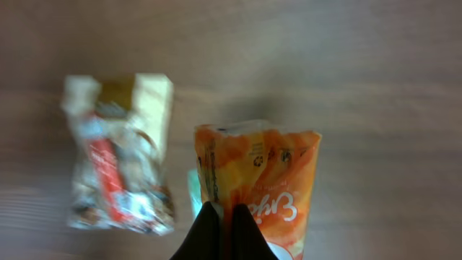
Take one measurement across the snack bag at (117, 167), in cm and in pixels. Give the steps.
Actual size ≈ 21.0 cm
Endpoints: (117, 79), (118, 226)
Size in the image = √((118 − 117)² + (226 − 79)²) = 147 px
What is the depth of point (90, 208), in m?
0.345
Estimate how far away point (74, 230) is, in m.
0.399
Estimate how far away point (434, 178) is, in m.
0.273
